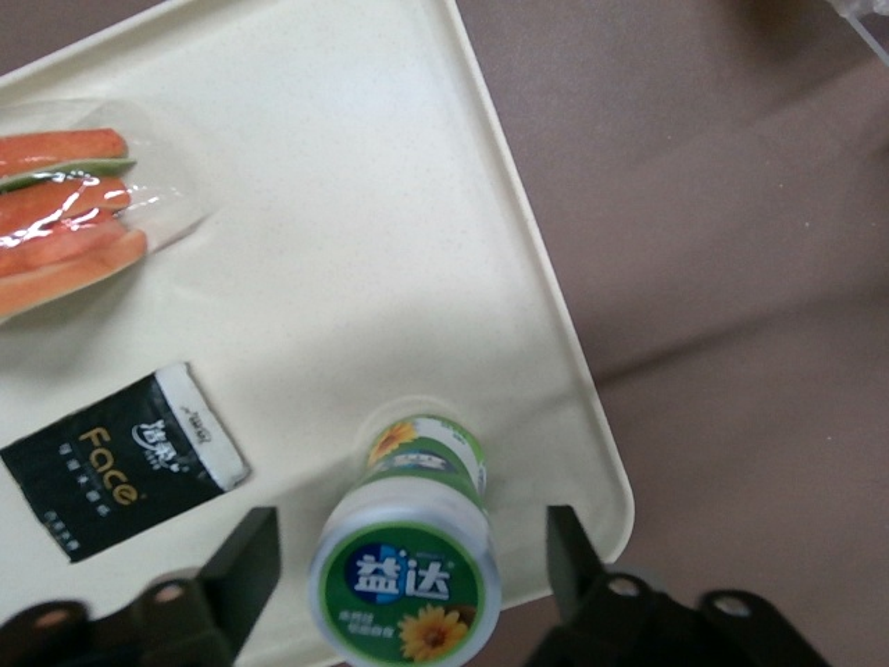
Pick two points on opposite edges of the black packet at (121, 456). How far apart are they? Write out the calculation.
Actual size ≈ 5.2 cm
Edges: (94, 403), (155, 524)
Size in pixels = sqrt((155 - 94)^2 + (524 - 403)^2) = 136 px
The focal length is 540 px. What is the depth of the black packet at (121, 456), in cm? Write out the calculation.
Depth = focal length * actual size / size in pixels = 540 * 5.2 / 136 = 20.6 cm
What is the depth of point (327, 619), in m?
0.146
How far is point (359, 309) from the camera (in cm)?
21.7
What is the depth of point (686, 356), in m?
0.218
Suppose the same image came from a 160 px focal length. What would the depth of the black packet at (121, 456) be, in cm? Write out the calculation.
Depth = focal length * actual size / size in pixels = 160 * 5.2 / 136 = 6.1 cm
